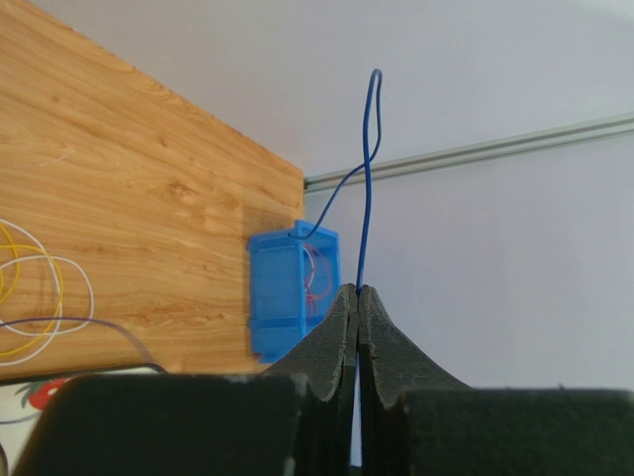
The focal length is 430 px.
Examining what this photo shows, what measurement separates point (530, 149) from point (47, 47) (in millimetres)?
793

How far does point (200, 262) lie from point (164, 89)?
0.263 meters

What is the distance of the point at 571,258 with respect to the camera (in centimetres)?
75.2

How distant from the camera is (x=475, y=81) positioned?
2.101 feet

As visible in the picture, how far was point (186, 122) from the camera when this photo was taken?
0.693 metres

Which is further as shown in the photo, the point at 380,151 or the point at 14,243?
the point at 380,151

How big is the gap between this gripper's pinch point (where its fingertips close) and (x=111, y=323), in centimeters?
47.6

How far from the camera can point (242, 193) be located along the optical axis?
2.611ft

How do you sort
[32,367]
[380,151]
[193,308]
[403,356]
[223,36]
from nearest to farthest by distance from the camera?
1. [403,356]
2. [32,367]
3. [223,36]
4. [193,308]
5. [380,151]

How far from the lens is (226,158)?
0.770m

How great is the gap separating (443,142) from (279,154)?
1.113ft

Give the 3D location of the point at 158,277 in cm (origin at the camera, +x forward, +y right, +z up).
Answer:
(60.9, -21.4, -5.4)

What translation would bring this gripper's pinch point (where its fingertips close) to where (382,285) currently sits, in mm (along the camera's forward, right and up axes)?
(783, 130, -83)

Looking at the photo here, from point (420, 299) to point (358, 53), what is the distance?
1.673 ft

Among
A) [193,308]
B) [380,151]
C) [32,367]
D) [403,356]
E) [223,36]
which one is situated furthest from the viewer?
[380,151]

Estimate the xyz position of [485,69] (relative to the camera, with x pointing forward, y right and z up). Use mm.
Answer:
(610, 248, 249)

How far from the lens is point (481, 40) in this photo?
0.548m

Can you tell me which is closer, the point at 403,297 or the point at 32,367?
the point at 32,367

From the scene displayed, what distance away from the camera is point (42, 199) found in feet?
1.603

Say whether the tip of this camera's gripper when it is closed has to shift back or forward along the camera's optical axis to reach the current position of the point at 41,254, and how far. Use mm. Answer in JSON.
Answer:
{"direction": "forward", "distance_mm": 332}

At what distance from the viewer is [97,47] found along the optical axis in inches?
22.49

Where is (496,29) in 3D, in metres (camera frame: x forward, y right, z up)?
(0.528, 0.230, 0.267)

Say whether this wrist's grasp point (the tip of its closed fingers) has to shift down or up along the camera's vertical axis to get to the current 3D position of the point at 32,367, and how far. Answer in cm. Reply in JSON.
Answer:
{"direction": "down", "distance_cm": 11.1}

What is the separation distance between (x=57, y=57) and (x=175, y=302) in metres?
0.332

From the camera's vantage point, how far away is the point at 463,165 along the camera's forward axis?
887 millimetres

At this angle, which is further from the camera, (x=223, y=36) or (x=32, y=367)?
(x=223, y=36)

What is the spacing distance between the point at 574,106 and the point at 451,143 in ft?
0.758
